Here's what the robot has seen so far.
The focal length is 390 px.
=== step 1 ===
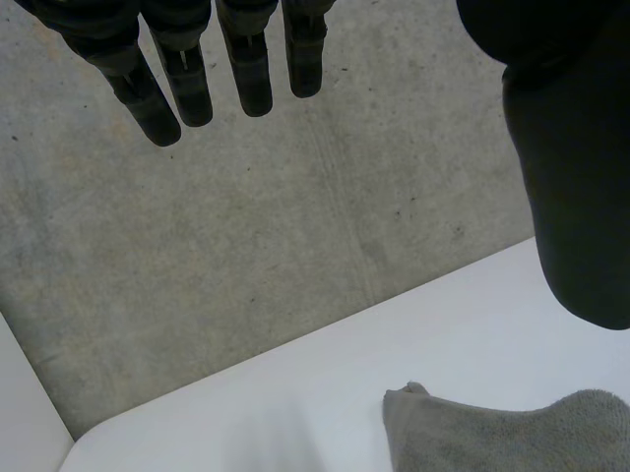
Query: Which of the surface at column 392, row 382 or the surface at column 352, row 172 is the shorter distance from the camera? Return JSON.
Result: {"estimate": "surface at column 392, row 382"}
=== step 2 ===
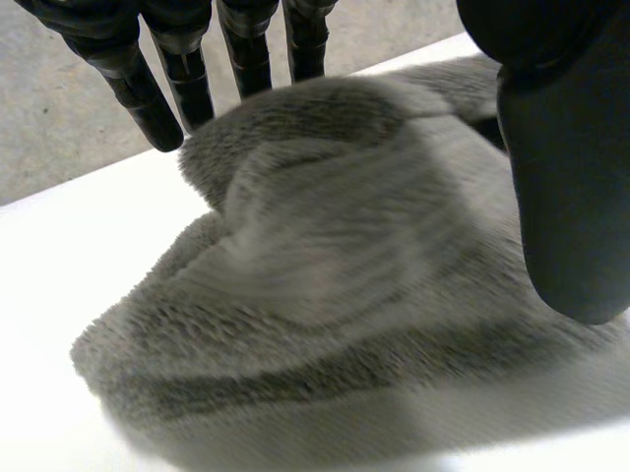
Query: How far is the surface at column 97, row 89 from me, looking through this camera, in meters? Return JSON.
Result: {"estimate_m": 0.559}
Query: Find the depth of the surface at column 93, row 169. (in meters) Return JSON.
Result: {"estimate_m": 0.588}
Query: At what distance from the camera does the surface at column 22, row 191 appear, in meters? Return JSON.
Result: {"estimate_m": 0.556}
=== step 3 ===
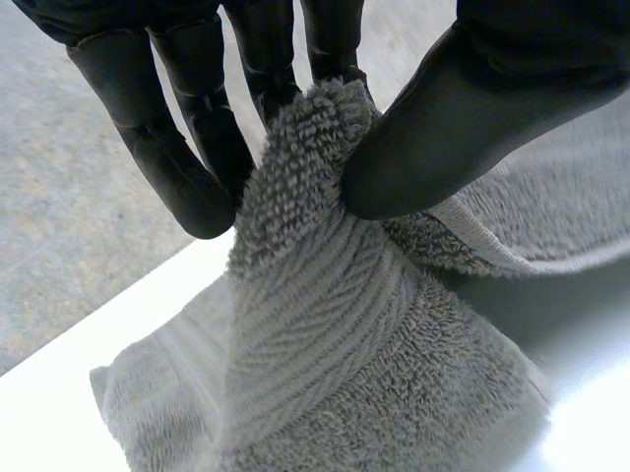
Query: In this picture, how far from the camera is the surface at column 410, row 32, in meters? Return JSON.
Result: {"estimate_m": 0.807}
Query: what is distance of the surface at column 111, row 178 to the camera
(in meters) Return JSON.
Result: {"estimate_m": 0.585}
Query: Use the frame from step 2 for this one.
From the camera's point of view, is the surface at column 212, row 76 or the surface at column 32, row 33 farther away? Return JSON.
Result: {"estimate": "surface at column 212, row 76"}
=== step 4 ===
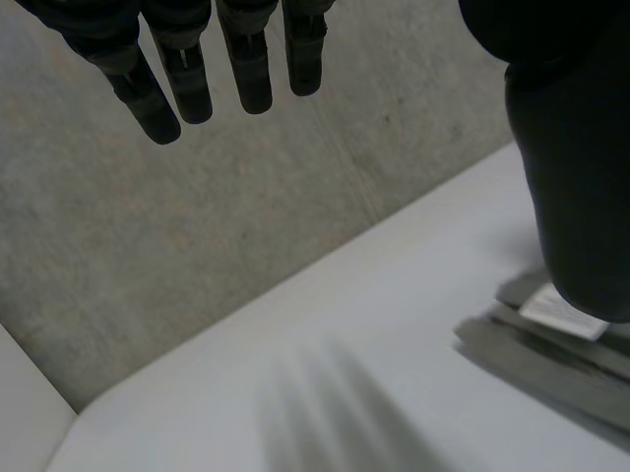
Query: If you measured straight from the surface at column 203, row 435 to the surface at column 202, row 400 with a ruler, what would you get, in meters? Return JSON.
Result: {"estimate_m": 0.062}
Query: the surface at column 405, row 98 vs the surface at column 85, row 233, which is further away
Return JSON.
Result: {"estimate": "surface at column 405, row 98"}
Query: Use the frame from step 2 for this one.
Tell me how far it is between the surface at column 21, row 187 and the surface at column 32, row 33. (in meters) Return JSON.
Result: {"estimate_m": 0.209}
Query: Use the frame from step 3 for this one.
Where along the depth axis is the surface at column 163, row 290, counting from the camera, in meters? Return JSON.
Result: {"estimate_m": 0.546}
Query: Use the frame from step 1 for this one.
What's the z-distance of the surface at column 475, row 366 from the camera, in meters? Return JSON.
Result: {"estimate_m": 0.497}
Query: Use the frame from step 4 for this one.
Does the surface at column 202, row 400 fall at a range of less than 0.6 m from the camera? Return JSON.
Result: {"estimate": true}
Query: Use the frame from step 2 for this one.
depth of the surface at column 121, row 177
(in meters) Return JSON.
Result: {"estimate_m": 0.546}
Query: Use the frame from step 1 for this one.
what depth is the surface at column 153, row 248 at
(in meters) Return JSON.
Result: {"estimate_m": 0.628}
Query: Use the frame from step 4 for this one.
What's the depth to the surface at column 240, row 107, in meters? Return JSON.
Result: {"estimate_m": 0.594}
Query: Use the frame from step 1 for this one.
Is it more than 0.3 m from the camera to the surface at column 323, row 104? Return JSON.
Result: {"estimate": true}
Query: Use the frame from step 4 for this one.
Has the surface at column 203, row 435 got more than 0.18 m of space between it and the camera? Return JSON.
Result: {"estimate": true}
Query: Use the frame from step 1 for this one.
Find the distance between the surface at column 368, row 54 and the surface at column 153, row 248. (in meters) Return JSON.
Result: {"estimate_m": 0.490}
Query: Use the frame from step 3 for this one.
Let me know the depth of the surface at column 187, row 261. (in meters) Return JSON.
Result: {"estimate_m": 0.596}
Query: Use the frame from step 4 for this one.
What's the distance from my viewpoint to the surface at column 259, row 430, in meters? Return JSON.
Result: {"estimate_m": 0.332}
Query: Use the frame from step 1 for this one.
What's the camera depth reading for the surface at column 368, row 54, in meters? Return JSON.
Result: {"estimate_m": 0.663}
